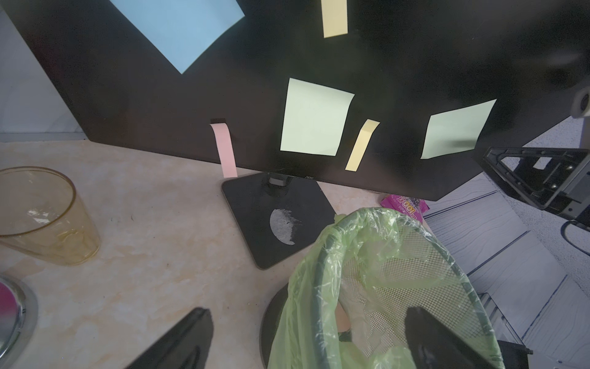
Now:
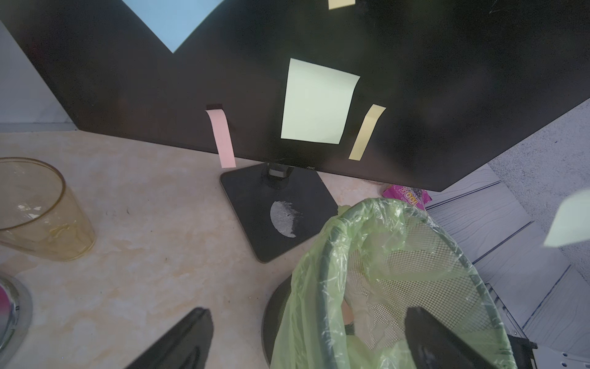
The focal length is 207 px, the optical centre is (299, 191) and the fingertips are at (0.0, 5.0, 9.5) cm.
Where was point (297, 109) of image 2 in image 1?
[295, 124]
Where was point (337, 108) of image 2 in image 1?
[333, 123]
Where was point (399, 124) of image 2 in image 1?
[393, 138]
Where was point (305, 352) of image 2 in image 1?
[300, 355]
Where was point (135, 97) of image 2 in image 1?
[143, 112]
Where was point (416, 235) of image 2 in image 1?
[410, 243]
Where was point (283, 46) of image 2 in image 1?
[284, 66]
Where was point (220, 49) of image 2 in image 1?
[225, 70]
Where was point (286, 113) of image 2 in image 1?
[285, 127]
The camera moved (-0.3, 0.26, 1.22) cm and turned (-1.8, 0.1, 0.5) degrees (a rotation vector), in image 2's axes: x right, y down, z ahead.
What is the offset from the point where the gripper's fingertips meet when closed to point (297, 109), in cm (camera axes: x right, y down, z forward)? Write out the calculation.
In image 1: (295, 124)
Lens distortion: small
Corrected for the turn = (295, 124) rotated by (1.8, -0.1, -0.5) degrees = (294, 117)
Shift in y = 117 - 109 = 8 px, too small to triangulate
Depth ≈ 22.6 cm
Right of the camera ≈ -0.3 cm
Down from the camera ≈ -8.3 cm
From the fingertips = (right, down, depth) - fingertips = (-0.3, -8.3, 22.6) - (0.0, 5.0, 9.5) = (-0.3, -13.3, 13.1) cm
Is that point where the fingertips would close? no
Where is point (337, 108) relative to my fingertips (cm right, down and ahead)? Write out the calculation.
In image 1: (333, 123)
Lens distortion: small
Corrected for the turn = (333, 123) rotated by (1.8, -0.1, -0.5) degrees = (332, 115)
Shift in y = 115 - 108 = 7 px, too small to triangulate
Depth ≈ 23.6 cm
Right of the camera ≈ 4.3 cm
Down from the camera ≈ -8.9 cm
From the fingertips = (right, down, depth) - fingertips = (4.3, -8.9, 23.6) - (0.0, 5.0, 9.5) = (4.3, -13.9, 14.1) cm
Is that point where the fingertips would close? no
